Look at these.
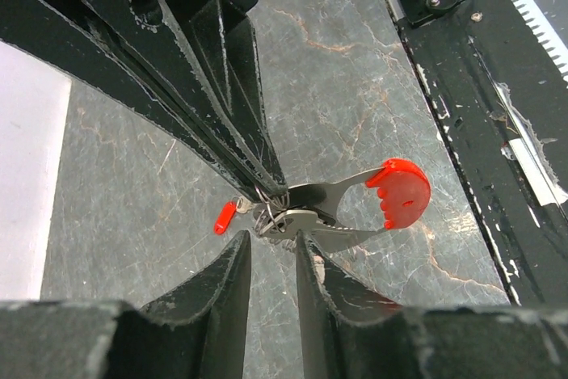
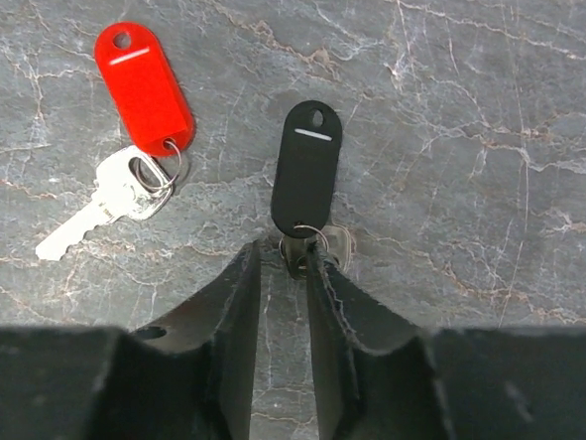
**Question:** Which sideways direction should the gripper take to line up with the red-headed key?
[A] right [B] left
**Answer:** B

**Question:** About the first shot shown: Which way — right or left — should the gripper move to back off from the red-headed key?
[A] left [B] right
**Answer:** A

